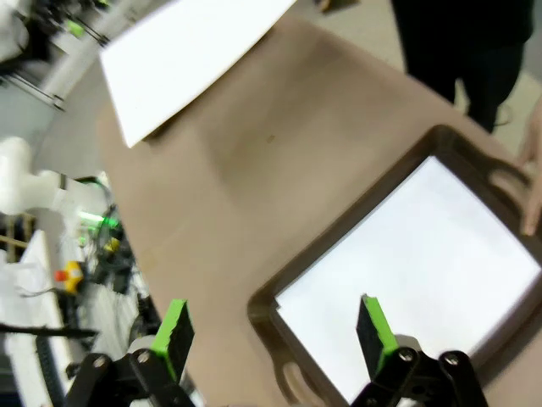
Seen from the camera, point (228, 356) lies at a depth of 43.0 cm.
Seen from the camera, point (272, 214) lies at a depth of 46.9 cm.
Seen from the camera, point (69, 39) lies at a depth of 281.8 cm.
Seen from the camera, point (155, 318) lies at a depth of 65.5 cm.
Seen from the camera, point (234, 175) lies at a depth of 52.2 cm.
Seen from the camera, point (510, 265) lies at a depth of 29.8 cm.
